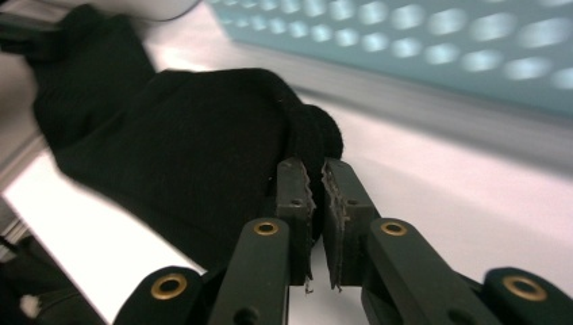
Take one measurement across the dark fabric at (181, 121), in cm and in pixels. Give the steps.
Real size ≈ 9.3 cm
Edges: (124, 206), (215, 71)
Size in pixels = √((215 − 124)² + (206 − 71)²) = 163 px
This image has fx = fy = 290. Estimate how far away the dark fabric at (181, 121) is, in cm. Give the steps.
Depth = focal length × real size / size in pixels = 290 × 9.3 / 163 = 16.5 cm
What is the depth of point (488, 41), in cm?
10.7
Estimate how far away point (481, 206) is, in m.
0.11
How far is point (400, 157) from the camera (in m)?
0.13
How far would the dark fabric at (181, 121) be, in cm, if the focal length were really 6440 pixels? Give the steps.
Depth = focal length × real size / size in pixels = 6440 × 9.3 / 163 = 367.4 cm
